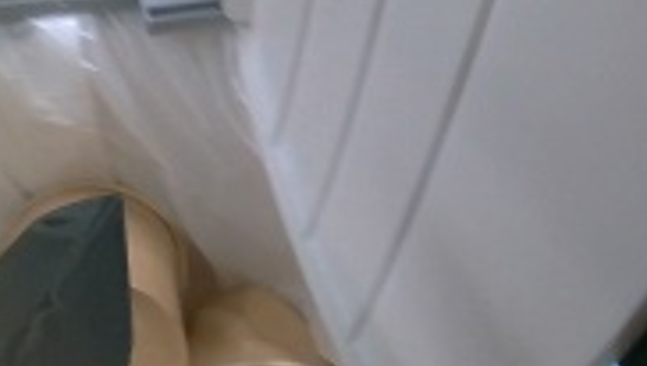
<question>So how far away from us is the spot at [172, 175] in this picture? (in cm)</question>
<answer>26.4cm</answer>
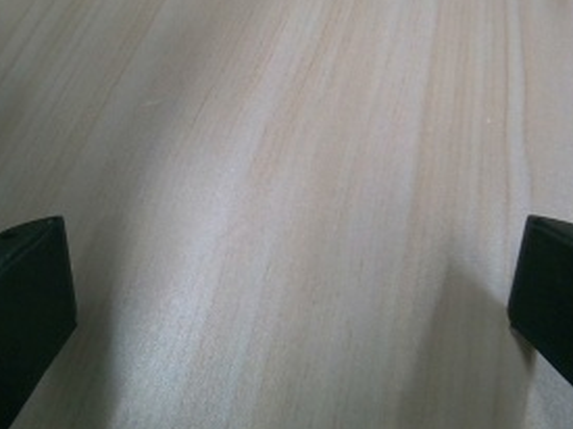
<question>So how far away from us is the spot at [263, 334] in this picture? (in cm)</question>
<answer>9.8cm</answer>
